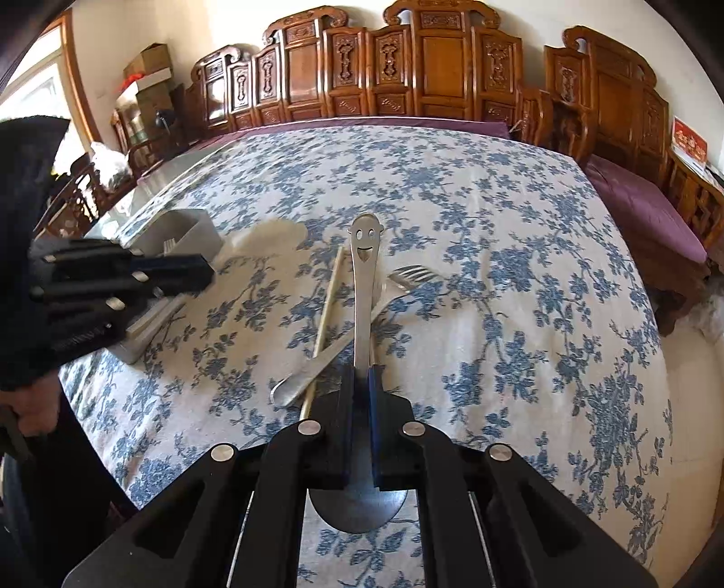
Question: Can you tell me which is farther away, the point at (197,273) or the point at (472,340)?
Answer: the point at (472,340)

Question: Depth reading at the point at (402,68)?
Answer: 90.3 cm

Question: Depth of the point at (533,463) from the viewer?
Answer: 13.7 cm

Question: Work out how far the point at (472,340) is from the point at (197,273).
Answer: 19.8 cm

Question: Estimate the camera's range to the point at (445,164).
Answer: 40.7 cm

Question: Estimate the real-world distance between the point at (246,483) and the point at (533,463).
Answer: 17.4 cm

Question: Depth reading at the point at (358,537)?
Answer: 12.6 cm

